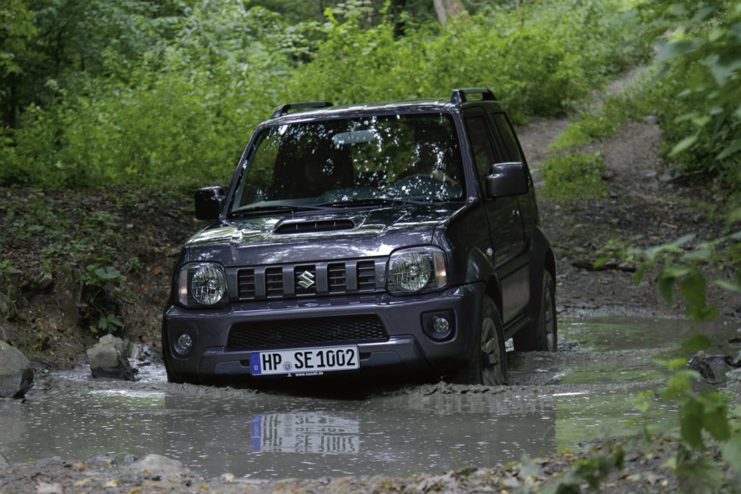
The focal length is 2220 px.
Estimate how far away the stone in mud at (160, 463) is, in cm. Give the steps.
Endpoints: (133, 462), (185, 471)
Real size ≈ 22.9 cm
Apparent size = √((185 − 133)² + (471 − 462)²) = 53 px
Depth = focal length × real size ÷ apparent size = 2220 × 22.9 ÷ 53 = 959.2 cm
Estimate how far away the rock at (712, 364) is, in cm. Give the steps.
Endpoints: (688, 366), (731, 366)
Real size ≈ 28.1 cm
Apparent size = 731 − 688 = 43 px
Depth = focal length × real size ÷ apparent size = 2220 × 28.1 ÷ 43 = 1450.7 cm
